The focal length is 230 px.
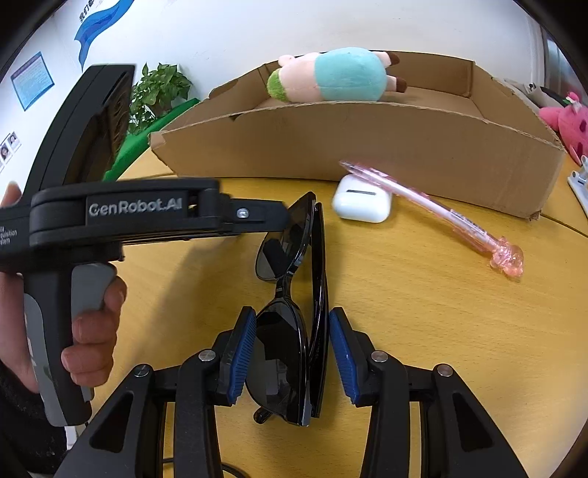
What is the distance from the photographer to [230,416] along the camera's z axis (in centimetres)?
10.7

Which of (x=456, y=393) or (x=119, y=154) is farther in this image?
(x=119, y=154)

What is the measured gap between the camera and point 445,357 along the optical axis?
3.70 inches

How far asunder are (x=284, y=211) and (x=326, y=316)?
67 mm

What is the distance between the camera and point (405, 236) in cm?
14.5

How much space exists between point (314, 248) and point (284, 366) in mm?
66

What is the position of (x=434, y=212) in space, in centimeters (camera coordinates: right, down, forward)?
(9.5, -2.7, 12.7)

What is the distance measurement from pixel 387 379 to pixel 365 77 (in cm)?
31.6

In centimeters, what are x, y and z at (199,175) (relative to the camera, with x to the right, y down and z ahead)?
(-11.7, -10.0, 26.1)

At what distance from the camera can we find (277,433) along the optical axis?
9.6 cm

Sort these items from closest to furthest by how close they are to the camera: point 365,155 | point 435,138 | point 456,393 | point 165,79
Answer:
point 456,393, point 435,138, point 365,155, point 165,79

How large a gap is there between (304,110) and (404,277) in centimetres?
12.9

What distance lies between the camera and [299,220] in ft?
0.429

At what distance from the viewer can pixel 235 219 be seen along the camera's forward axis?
4.49 inches

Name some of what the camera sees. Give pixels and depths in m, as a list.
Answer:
- plush (331, 75): 0.232 m
- box (368, 147): 0.142 m
- earbud case (362, 202): 0.148 m
- table (423, 313): 0.113 m

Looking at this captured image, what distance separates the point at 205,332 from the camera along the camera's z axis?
0.146m

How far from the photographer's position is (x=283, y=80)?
272mm

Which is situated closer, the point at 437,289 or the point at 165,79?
the point at 437,289
